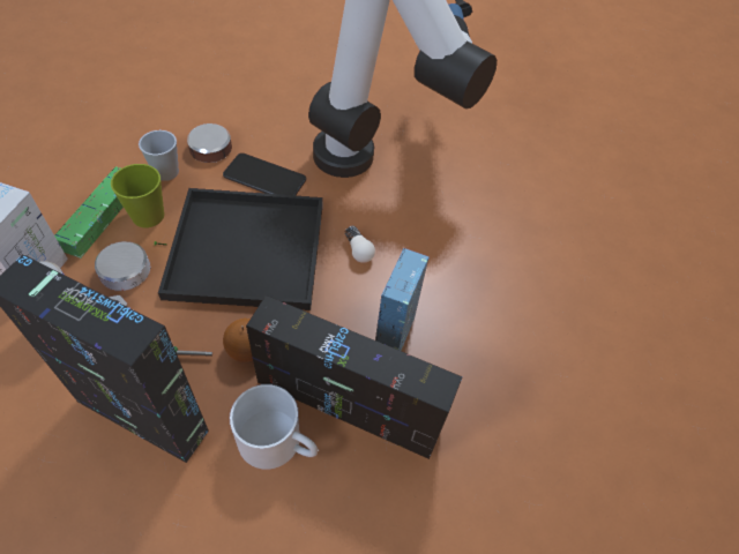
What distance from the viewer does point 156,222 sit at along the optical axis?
3.630 feet

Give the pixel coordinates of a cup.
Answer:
(159, 146)

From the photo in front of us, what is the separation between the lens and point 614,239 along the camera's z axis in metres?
1.162

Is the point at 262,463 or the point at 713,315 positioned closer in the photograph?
the point at 262,463

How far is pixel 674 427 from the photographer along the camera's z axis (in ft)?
3.097

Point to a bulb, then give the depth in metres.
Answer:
(359, 245), 1.064 metres

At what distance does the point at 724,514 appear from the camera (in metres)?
0.871

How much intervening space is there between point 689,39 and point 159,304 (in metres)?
1.475

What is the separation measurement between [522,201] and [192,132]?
2.216 ft

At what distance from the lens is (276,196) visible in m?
1.141

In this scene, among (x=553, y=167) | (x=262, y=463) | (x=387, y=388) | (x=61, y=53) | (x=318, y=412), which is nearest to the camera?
(x=387, y=388)

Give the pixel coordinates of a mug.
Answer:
(268, 426)

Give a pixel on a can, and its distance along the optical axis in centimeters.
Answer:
(122,266), 101.4 centimeters

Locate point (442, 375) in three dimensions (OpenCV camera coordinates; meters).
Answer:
(0.094, 0.127, 0.776)

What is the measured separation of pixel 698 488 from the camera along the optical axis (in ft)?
2.920

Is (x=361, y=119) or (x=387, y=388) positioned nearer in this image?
(x=387, y=388)

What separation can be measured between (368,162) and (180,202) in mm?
374

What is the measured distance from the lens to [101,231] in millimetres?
1090

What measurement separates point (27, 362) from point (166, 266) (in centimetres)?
25.8

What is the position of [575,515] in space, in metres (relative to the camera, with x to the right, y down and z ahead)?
(0.292, 0.338, 0.857)

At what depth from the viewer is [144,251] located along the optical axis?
1.039m
